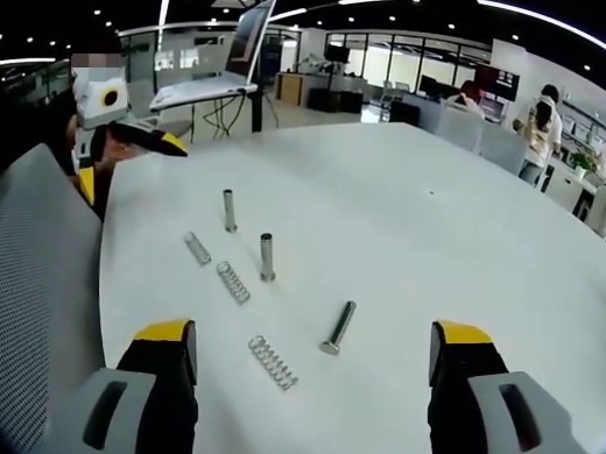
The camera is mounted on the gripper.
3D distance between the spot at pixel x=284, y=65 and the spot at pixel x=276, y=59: 246mm.
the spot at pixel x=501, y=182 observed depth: 628mm.
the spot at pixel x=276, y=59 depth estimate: 4758mm.
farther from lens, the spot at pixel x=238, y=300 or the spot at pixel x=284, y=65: The spot at pixel x=284, y=65.
